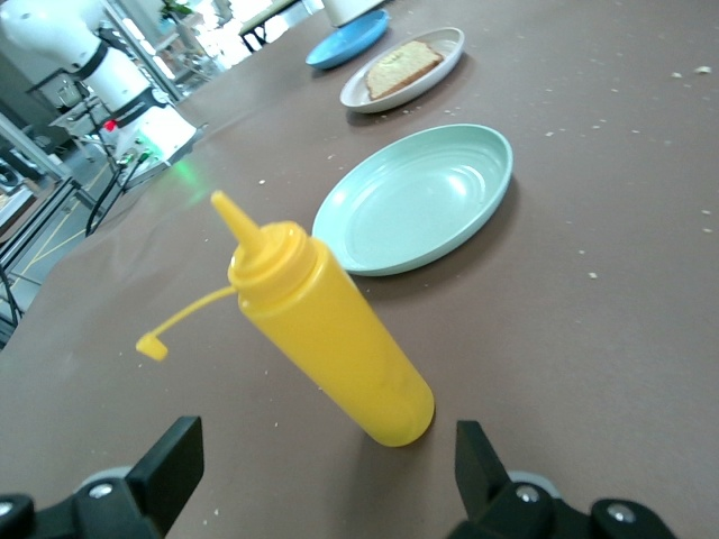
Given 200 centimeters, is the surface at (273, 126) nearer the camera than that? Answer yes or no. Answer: Yes
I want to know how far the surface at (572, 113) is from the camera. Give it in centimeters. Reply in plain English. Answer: The estimated depth of the surface at (572, 113) from the camera is 40.0 centimeters.
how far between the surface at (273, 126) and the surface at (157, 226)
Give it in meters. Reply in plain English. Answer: distance from the surface at (273, 126) to the surface at (157, 226) is roughly 0.283 meters
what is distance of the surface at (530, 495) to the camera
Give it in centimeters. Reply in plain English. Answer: Along the camera's viewing axis, the surface at (530, 495) is 10.1 centimeters out.
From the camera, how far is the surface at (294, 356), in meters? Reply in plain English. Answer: The surface at (294, 356) sits 0.202 meters from the camera.
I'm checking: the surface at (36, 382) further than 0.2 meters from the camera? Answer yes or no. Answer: Yes
